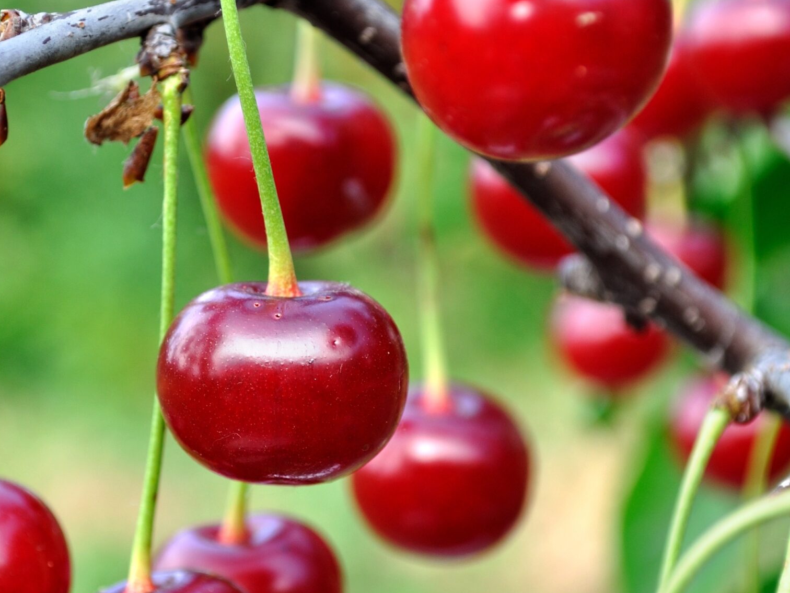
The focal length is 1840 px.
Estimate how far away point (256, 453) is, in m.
0.153
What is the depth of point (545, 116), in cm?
15.4
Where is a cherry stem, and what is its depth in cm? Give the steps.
Position in the image: (165, 323)
Edges: (141, 592), (177, 74)
Size in pixels = √((177 - 141)² + (592 - 74)²) = 519 px
Actual size ≈ 4.6 cm
Distance from the camera = focal length × actual size / size in pixels = 1840 × 4.6 / 519 = 16.3 cm
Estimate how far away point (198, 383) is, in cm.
15.2
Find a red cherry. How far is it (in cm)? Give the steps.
Position in the image: (535, 38)
Edges: (407, 62), (669, 11)
Size in pixels = √((669 - 407)² + (62 - 11)²) = 267 px
Actual size ≈ 2.2 cm
Distance from the camera = focal length × actual size / size in pixels = 1840 × 2.2 / 267 = 15.2 cm
